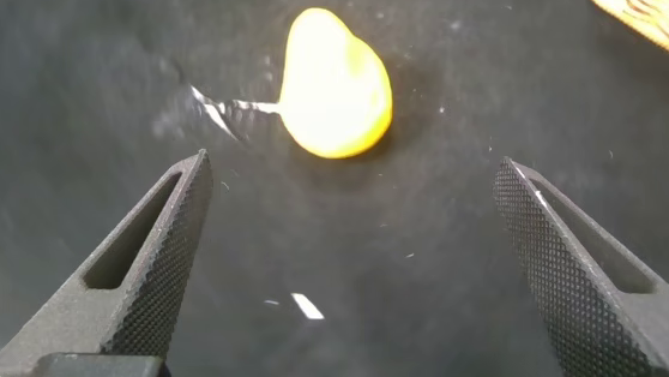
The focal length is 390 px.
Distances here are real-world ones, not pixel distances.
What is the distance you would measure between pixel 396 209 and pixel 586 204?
0.362ft

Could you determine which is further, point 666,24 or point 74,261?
point 74,261

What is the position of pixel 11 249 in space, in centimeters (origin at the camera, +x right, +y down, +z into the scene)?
(-24.8, 4.7, 28.9)

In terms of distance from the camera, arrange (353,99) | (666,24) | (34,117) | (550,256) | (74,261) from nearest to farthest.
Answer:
1. (550,256)
2. (353,99)
3. (666,24)
4. (74,261)
5. (34,117)

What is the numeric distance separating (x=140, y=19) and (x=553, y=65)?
0.303 m

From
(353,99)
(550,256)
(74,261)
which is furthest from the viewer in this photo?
(74,261)

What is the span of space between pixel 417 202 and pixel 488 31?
12.3 centimetres

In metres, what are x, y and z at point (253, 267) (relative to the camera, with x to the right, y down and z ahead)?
(-0.053, 0.052, 0.256)

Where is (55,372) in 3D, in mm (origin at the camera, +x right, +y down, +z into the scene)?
(-44, 29, 60)

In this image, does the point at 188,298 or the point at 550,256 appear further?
the point at 188,298

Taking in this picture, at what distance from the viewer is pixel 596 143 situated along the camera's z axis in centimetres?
23.5

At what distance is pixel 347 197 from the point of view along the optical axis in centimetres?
25.4

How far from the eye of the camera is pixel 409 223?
24.5 centimetres

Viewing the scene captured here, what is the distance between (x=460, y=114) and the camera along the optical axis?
25.2cm

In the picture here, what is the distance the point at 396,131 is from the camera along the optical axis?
25.7 centimetres

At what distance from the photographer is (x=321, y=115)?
21.3 cm

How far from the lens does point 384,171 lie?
253mm

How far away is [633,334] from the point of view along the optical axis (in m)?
0.070

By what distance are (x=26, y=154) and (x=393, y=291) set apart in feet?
0.988

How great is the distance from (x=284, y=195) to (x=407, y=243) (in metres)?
0.085

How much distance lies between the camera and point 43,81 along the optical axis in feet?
1.013

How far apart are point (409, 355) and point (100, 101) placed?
0.289 m

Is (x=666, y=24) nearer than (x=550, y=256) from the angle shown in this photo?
No
